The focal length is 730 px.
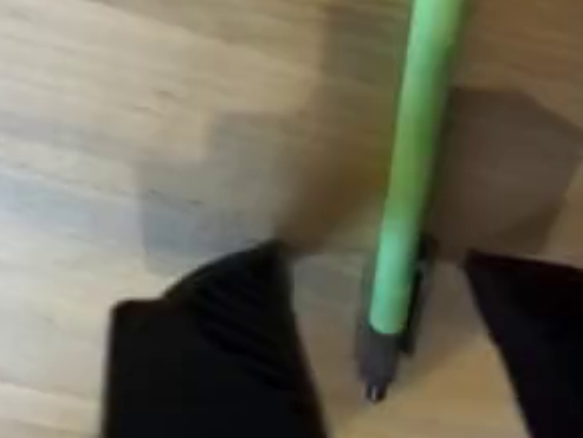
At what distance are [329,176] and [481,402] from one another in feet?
0.341

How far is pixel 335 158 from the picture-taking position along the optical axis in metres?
0.194

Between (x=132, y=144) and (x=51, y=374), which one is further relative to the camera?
(x=51, y=374)

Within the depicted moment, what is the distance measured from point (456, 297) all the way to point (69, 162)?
0.119 metres

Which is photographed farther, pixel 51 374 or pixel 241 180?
pixel 51 374

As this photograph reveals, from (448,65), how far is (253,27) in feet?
0.150

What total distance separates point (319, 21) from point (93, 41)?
53 millimetres

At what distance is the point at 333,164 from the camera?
0.195m

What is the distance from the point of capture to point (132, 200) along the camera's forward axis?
0.199m

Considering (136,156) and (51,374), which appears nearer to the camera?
(136,156)

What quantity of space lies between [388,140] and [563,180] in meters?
0.048

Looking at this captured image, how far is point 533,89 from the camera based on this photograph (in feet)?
0.609

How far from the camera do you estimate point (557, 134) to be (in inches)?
7.60

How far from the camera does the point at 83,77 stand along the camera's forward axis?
0.177m

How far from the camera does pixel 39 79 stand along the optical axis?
0.177 meters

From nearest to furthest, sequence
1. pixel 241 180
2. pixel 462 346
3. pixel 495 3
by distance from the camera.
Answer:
pixel 495 3 < pixel 241 180 < pixel 462 346

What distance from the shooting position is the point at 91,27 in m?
0.170

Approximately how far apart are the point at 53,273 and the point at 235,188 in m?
0.063

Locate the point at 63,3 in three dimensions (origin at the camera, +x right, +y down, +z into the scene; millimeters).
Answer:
(-53, -50, 166)

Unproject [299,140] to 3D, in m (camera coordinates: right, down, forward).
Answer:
(0.002, -0.020, 0.190)

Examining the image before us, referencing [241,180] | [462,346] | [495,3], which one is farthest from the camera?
[462,346]

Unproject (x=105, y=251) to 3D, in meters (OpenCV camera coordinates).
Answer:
(-0.054, 0.009, 0.208)

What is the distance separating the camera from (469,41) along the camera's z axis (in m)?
0.177
